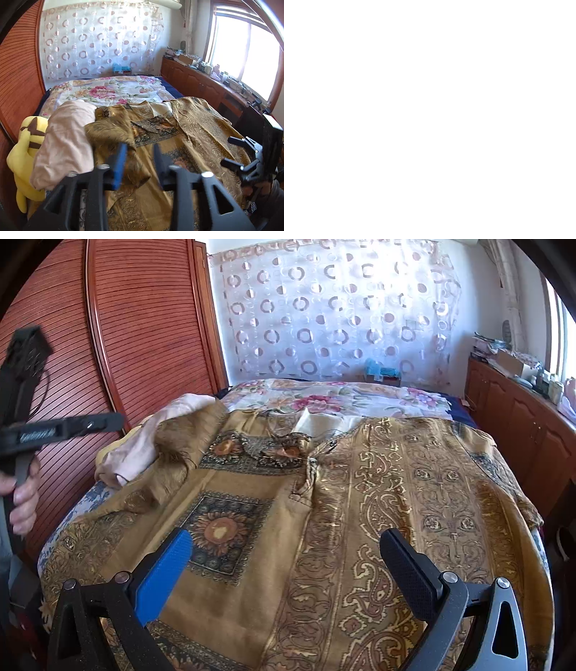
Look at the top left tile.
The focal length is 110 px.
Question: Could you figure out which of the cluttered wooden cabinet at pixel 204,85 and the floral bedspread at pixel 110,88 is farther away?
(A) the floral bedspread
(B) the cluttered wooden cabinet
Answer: (B)

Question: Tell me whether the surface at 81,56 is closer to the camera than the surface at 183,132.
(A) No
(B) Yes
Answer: (A)

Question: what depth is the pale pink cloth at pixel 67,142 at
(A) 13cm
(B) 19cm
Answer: (B)

